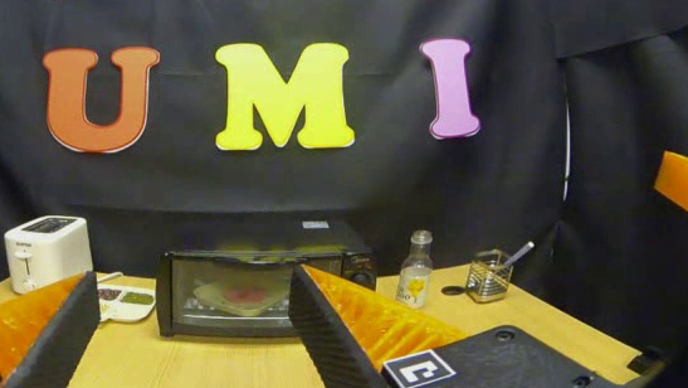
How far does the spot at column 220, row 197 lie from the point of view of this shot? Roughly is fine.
0.90m or so.
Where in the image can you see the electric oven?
column 235, row 292
